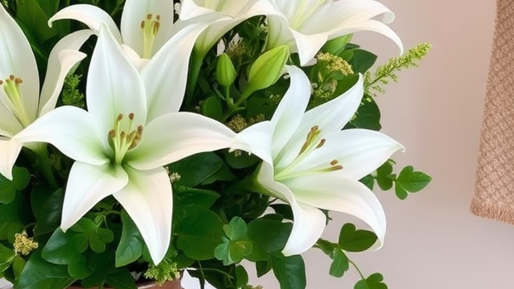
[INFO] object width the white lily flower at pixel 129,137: 0.5 feet
